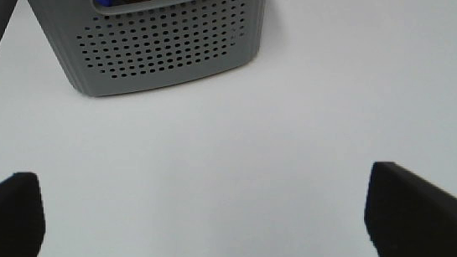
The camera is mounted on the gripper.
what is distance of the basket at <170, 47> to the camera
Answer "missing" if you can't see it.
around 43.1 cm
